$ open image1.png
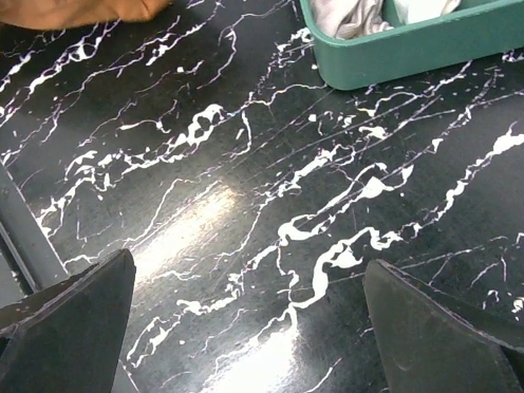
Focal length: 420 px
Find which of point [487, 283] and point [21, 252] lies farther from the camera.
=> point [21, 252]
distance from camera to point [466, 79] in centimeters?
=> 34.8 cm
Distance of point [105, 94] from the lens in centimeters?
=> 40.2 cm
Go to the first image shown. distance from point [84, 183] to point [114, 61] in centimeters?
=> 12.6 cm
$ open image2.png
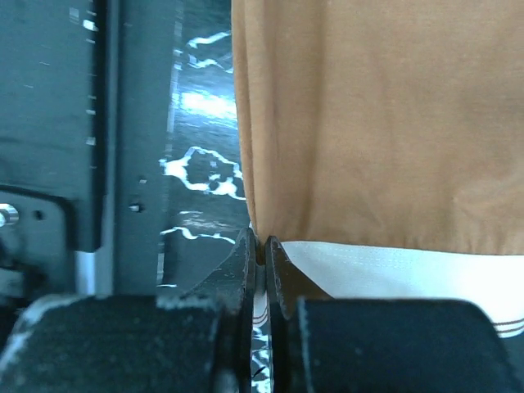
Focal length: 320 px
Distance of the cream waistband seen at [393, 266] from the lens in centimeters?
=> 16.3 cm
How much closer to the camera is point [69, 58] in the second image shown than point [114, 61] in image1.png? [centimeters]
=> 24.9 cm
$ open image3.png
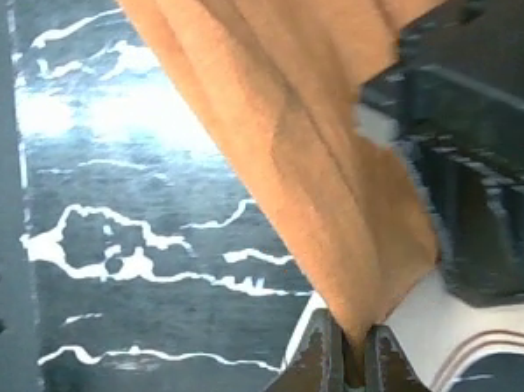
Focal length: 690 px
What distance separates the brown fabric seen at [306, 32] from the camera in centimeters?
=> 17.8 cm
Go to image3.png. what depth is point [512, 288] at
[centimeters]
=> 16.3 cm
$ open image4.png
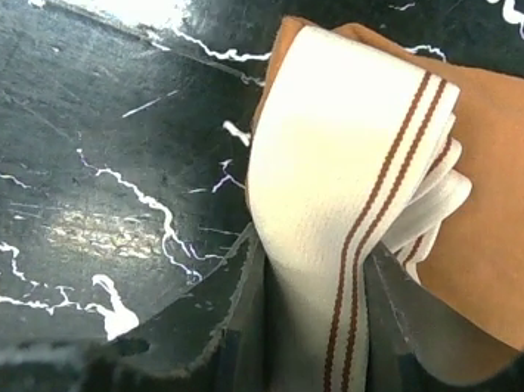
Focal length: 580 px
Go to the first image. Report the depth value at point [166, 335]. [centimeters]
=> 33.5 cm
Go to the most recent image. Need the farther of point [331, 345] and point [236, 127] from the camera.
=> point [236, 127]
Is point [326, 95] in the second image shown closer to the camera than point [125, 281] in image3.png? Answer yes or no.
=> yes
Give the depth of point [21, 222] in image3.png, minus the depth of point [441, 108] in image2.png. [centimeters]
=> 10.4 cm
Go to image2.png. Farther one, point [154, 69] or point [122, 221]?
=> point [122, 221]
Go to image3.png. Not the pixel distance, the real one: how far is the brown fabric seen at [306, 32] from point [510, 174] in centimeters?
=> 8.3 cm
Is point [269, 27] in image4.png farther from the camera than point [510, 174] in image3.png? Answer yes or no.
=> yes
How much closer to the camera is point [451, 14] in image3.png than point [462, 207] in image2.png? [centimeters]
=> 2.2 cm
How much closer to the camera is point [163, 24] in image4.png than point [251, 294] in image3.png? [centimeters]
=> 8.4 cm
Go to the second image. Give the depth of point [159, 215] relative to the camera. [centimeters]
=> 19.7 cm
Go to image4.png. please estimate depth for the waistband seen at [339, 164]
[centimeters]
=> 11.3 cm
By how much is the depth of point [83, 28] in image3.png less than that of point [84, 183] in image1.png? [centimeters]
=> 16.7 cm
